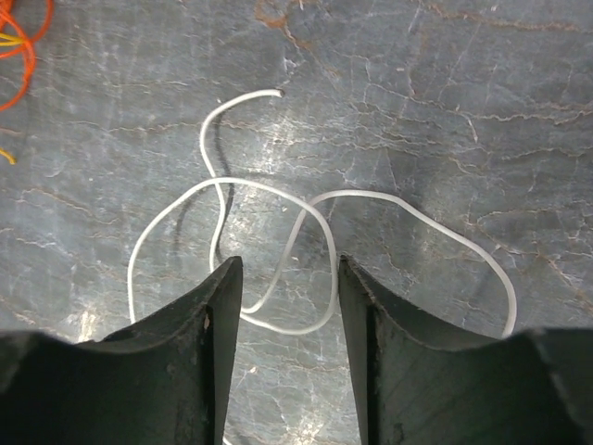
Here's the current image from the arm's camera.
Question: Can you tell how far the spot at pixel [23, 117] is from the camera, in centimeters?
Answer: about 21.0 cm

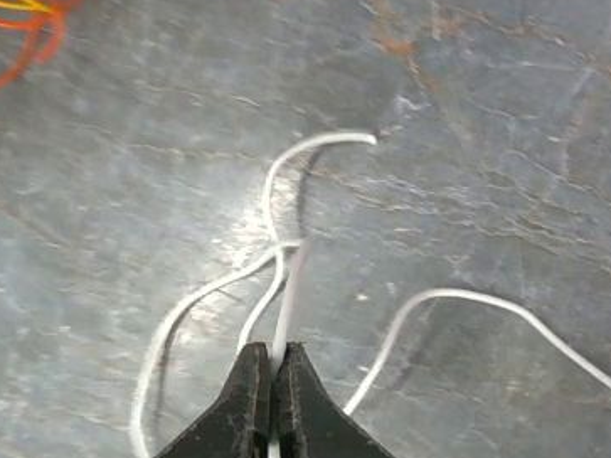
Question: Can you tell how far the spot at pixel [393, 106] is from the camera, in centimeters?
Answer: about 23.3 cm

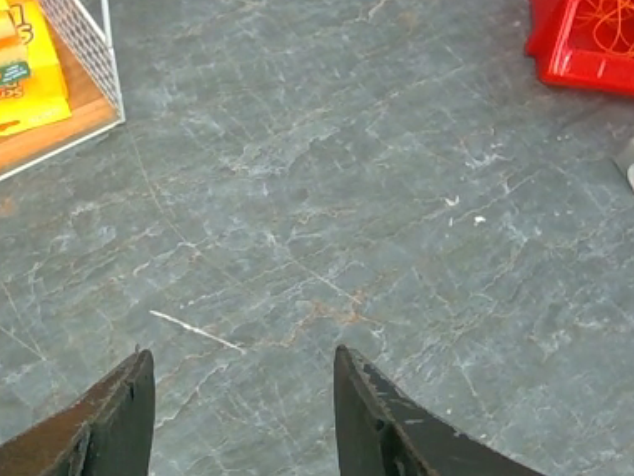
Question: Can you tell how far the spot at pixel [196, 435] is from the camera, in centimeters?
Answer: about 39.2 cm

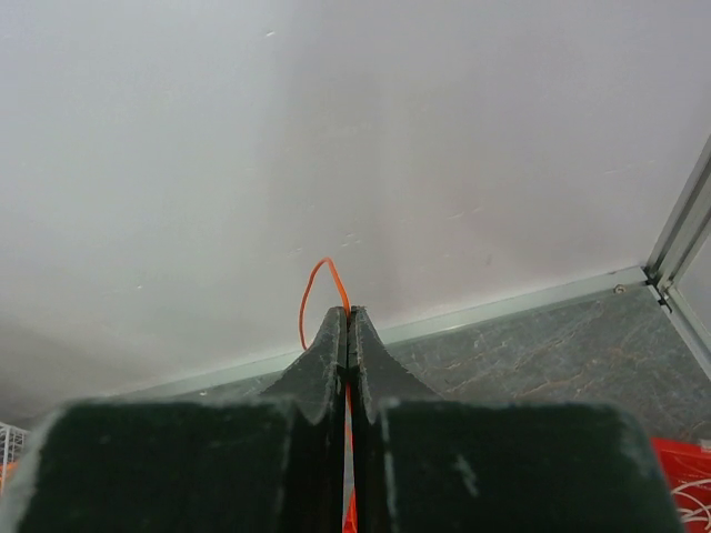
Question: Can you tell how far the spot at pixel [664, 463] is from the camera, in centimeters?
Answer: about 36.7 cm

